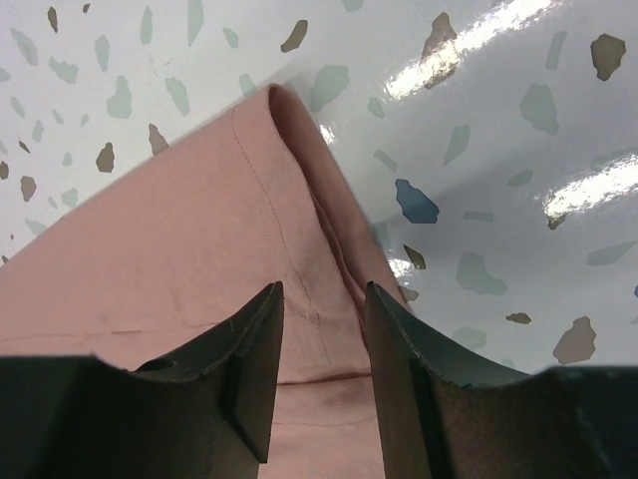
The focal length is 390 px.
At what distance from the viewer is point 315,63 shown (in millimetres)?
148

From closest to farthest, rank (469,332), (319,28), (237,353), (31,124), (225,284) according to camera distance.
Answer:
(237,353) < (319,28) < (469,332) < (225,284) < (31,124)

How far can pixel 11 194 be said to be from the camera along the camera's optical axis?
24.9 cm

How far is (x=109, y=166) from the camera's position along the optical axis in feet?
0.684

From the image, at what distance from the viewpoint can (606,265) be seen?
137mm

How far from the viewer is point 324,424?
203mm

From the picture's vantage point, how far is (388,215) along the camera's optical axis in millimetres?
160

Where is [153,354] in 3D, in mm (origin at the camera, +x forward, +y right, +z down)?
(241, -108, 67)

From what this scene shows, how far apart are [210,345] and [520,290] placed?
12.0 cm

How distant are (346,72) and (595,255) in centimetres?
11.1

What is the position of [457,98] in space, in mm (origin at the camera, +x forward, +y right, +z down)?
(135, 45, -51)

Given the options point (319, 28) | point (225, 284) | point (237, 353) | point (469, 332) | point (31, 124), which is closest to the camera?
point (237, 353)

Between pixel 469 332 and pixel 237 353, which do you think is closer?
pixel 237 353

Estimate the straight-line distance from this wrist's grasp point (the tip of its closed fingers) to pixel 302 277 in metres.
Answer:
0.028

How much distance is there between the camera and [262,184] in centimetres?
16.5

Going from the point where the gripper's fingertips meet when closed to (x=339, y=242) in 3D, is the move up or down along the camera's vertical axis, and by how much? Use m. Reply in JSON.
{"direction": "up", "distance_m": 0.019}

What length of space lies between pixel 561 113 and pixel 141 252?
0.203 meters

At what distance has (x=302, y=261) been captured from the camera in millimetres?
172

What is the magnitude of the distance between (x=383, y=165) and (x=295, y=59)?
53mm

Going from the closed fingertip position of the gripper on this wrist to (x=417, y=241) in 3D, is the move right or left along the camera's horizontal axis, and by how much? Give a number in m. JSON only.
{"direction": "right", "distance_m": 0.038}

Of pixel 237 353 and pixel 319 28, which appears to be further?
pixel 319 28

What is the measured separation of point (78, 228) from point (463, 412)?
0.805 feet

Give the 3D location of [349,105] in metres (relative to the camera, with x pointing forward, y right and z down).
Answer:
(0.150, 0.009, -0.054)

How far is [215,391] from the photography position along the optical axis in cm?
6.1

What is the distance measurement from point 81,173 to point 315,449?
0.674 ft

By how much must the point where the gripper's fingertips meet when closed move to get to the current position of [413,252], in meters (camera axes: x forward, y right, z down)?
(0.013, 0.037, -0.015)

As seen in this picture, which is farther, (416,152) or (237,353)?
(416,152)
